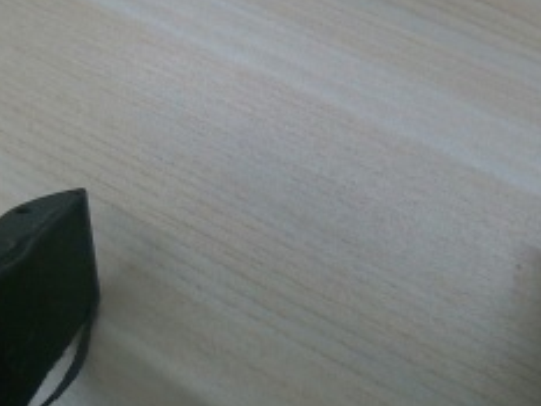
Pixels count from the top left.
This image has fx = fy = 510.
Q: The spot at pixel (80, 84) is how far from the camera (cm)? No need to be exact.
A: 12
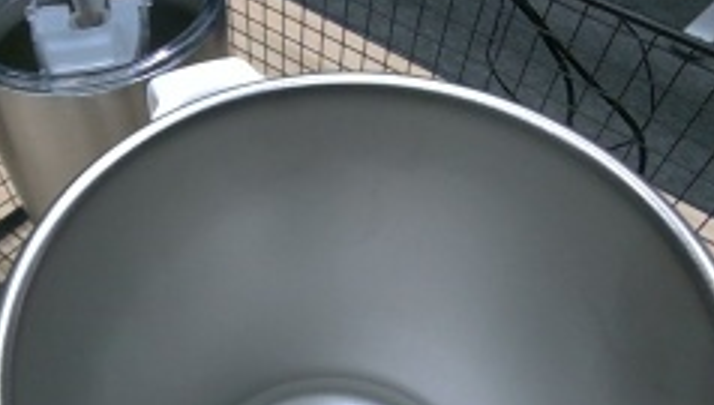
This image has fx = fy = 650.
Q: The spot at pixel (346, 1) is how far from the camera (cm)? No need to be exact.
A: 157
